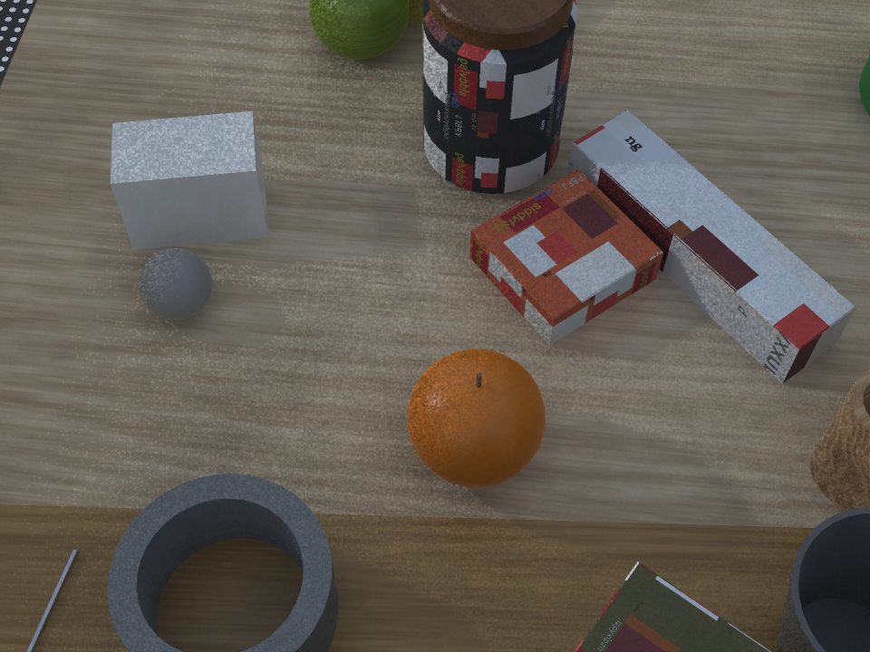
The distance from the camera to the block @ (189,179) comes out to 25.7 inches.
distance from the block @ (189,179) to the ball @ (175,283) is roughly 2.4 inches
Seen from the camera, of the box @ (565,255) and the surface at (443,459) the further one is the box @ (565,255).
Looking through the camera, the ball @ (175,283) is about 25.2 inches away.
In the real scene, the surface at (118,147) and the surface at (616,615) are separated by 15.8 inches, point to point.
